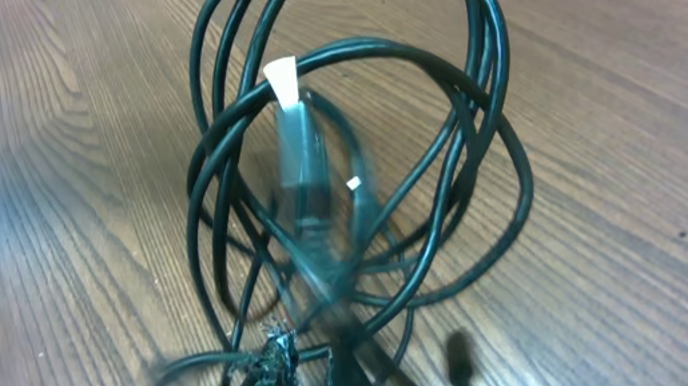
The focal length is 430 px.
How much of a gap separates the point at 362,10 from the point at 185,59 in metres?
0.19

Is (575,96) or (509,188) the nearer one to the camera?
(509,188)

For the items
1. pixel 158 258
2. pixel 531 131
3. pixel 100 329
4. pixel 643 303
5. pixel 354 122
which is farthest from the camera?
pixel 354 122

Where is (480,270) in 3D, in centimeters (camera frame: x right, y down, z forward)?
(8.1, 4.7, 26.5)

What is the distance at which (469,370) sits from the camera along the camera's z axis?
0.23 meters

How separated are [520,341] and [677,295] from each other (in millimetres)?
89

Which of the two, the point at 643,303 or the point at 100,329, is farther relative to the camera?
the point at 100,329

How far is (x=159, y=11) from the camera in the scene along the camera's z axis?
514 millimetres

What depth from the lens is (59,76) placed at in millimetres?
458

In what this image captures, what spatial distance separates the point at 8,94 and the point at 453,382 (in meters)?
0.52

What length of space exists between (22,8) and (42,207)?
415 millimetres

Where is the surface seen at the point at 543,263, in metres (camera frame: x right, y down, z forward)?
(0.117, 0.042, 0.263)

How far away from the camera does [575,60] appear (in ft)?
1.20

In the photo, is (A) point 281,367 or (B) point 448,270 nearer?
(A) point 281,367

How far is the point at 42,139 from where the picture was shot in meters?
0.40

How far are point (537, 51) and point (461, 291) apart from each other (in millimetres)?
236

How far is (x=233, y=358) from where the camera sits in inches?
9.80

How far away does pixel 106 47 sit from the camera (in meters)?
0.48

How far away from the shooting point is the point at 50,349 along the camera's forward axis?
10.41 inches

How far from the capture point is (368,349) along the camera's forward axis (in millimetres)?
244

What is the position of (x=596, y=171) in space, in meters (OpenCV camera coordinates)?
(0.167, -0.014, 0.298)

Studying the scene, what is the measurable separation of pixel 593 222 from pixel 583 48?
176mm

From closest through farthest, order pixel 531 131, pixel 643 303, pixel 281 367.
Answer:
pixel 281 367
pixel 643 303
pixel 531 131
